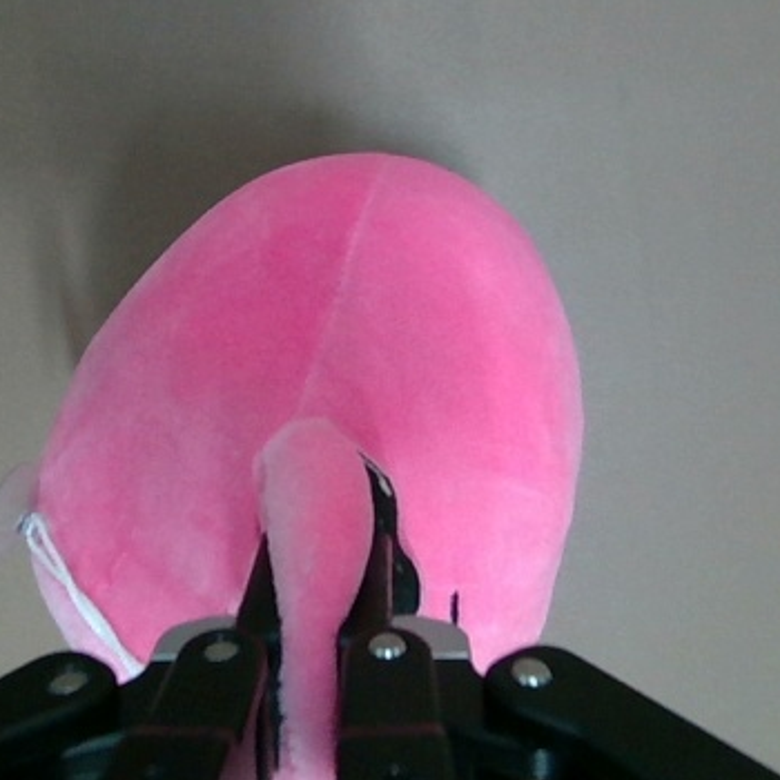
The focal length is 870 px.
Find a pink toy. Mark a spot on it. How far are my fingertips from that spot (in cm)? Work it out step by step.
Where the fingertips would meet: at (324, 580), depth ≈ 16.4 cm
Pink toy: at (355, 306), depth ≈ 19.9 cm
Forward = object depth − fingertip depth = 19.9 − 16.4 = 3.5 cm
Right of the fingertips ≈ 0.5 cm
Down from the fingertips ≈ -5.1 cm
Straight-line distance = √(forward² + right² + down²) = √(3.5² + 0.5² + (-5.1)²) = 6.2 cm
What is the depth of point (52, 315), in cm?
32.8
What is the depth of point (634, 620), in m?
0.354
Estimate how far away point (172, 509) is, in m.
0.176
